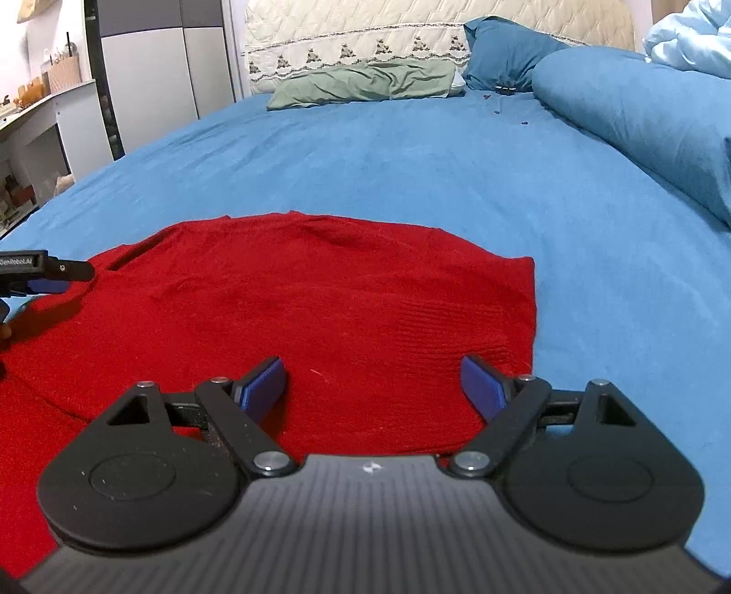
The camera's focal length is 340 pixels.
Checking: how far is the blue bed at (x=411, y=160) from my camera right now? The blue bed at (x=411, y=160) sits 36.3 cm from the camera.
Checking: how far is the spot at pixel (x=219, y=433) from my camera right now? The spot at pixel (x=219, y=433) sits 6.9 cm from the camera.
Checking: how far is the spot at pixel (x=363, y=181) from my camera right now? The spot at pixel (x=363, y=181) sits 31.9 cm from the camera.
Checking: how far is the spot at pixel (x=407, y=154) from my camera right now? The spot at pixel (x=407, y=154) sits 38.4 cm from the camera.
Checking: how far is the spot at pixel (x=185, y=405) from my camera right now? The spot at pixel (x=185, y=405) sits 8.3 cm from the camera.
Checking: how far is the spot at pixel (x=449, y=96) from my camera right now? The spot at pixel (x=449, y=96) sits 84.6 cm from the camera.
